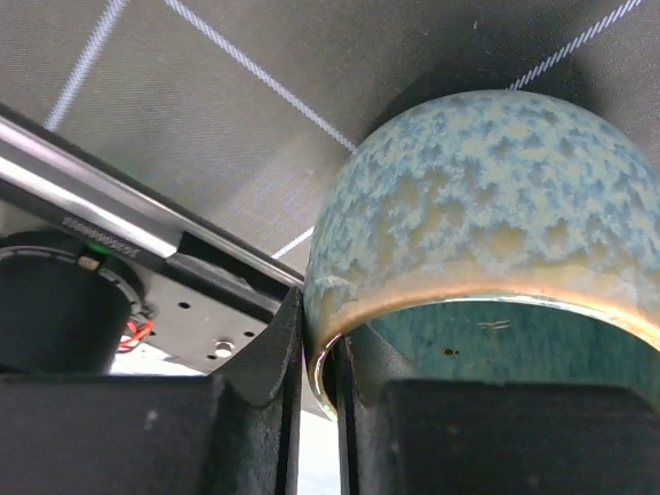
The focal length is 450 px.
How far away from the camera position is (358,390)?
7.3 cm

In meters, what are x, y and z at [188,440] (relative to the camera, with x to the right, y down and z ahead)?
(-0.011, 0.015, 0.036)

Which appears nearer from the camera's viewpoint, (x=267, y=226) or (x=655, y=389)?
(x=655, y=389)

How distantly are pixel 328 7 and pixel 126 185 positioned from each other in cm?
11.0

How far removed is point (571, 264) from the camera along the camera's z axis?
84 mm

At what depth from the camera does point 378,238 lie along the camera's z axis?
0.102 metres

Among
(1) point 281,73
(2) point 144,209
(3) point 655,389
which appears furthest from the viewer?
(2) point 144,209

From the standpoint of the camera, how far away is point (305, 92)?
0.487 feet

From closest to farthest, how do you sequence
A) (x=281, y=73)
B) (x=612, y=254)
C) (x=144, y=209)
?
1. (x=612, y=254)
2. (x=281, y=73)
3. (x=144, y=209)

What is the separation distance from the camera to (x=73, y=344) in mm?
178

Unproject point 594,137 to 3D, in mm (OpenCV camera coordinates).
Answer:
(63, -26, 107)

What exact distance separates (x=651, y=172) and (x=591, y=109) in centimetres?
4.8

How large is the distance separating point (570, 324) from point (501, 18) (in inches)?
3.82

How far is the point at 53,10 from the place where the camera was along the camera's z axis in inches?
5.20

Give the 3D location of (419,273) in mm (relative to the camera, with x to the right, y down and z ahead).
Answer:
(18, 5, 91)

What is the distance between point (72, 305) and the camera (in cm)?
18.5

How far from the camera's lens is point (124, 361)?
0.296 metres

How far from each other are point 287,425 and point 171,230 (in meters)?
0.143

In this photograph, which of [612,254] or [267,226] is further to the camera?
[267,226]

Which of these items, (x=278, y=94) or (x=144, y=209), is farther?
(x=144, y=209)

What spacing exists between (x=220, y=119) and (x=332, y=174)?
0.046m

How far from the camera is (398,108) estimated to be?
0.497 ft

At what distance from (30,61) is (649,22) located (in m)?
0.189
